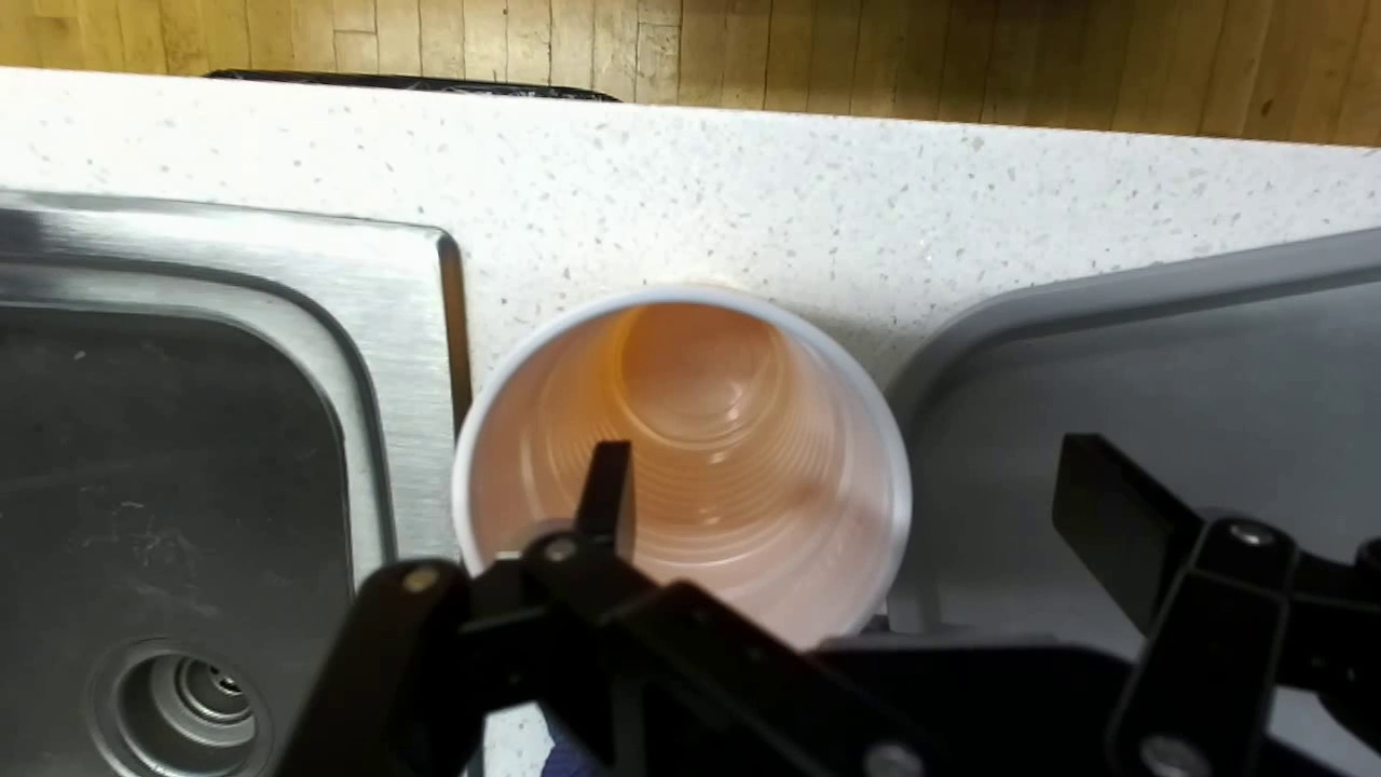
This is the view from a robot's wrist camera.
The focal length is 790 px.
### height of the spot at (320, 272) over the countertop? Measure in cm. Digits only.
0.0

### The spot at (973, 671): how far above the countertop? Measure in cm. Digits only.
18.6

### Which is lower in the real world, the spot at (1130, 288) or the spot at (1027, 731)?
spot at (1130, 288)

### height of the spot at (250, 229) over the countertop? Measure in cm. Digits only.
0.0

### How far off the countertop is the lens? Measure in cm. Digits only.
26.5

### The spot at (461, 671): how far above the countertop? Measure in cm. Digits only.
17.3

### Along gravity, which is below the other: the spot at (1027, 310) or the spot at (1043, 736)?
spot at (1027, 310)

